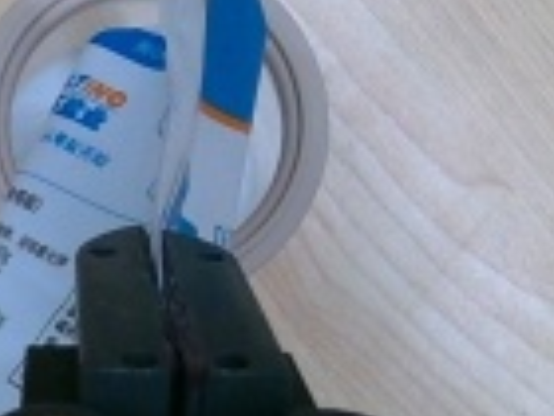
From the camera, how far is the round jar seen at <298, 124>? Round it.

20 cm

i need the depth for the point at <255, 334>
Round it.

9 cm

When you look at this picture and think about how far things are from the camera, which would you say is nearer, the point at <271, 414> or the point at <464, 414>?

the point at <271, 414>

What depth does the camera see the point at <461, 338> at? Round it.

30 cm

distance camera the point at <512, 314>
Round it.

30 cm

